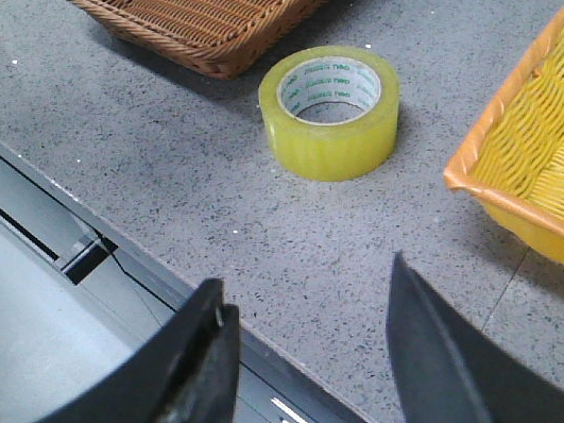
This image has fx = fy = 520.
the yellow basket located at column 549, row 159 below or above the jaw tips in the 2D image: above
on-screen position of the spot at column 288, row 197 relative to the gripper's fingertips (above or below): above
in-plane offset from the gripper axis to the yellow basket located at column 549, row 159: right: 17.6cm, then down: 5.7cm
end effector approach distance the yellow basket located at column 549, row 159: 26.4cm
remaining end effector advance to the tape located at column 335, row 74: 34.6cm
